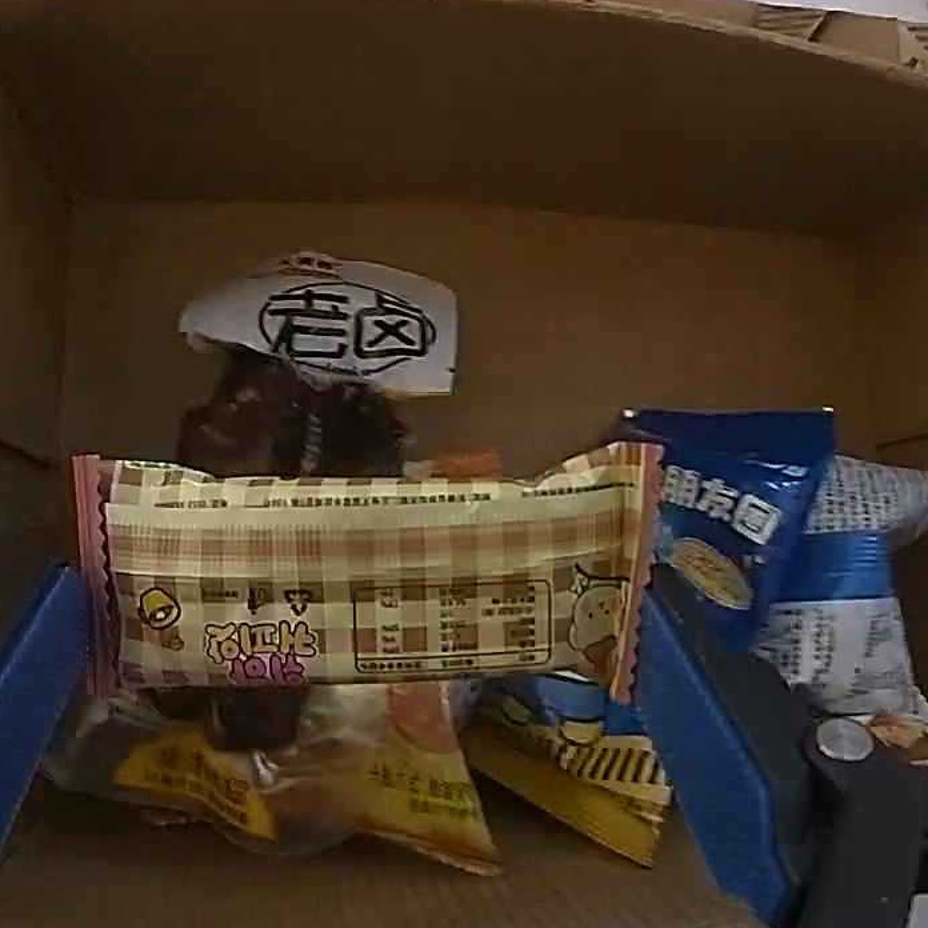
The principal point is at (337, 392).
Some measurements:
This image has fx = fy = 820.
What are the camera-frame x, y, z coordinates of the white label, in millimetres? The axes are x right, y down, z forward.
(-5, -4, 205)
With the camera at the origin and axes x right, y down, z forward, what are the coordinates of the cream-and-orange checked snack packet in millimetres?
(3, 32, 112)
